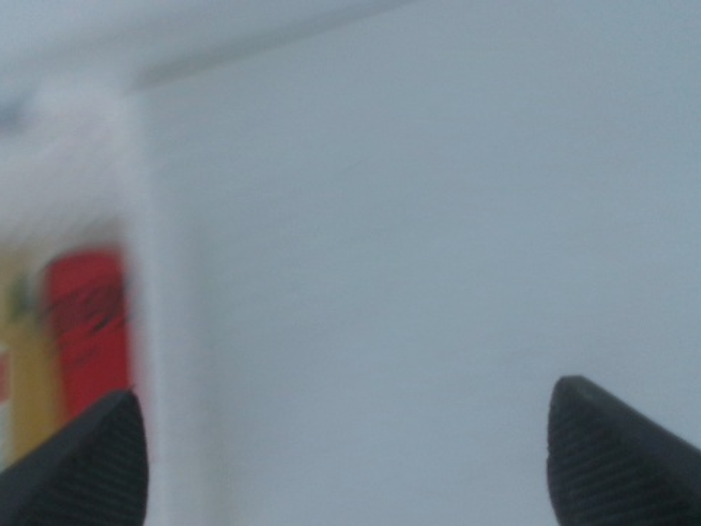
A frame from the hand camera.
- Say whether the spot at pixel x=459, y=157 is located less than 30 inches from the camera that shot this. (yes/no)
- yes
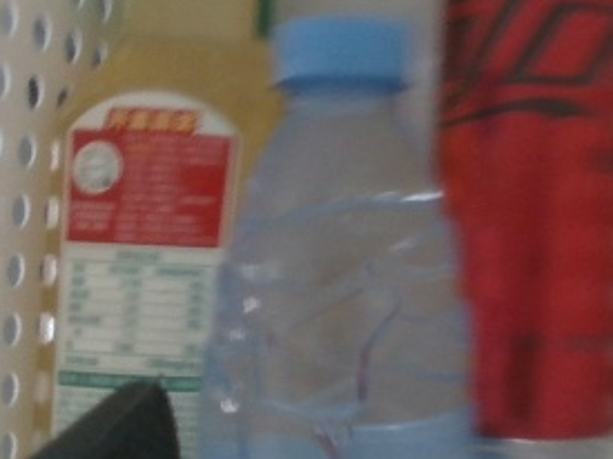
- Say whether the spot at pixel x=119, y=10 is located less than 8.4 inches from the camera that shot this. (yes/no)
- no
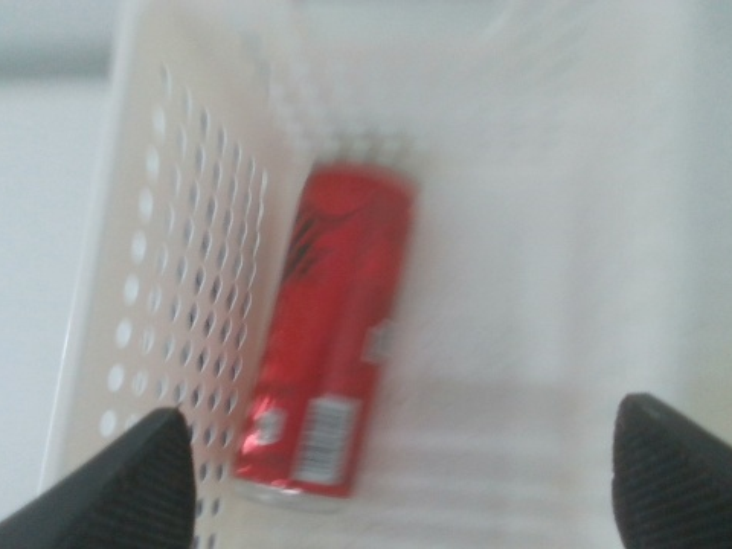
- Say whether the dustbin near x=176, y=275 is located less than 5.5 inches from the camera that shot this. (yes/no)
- no
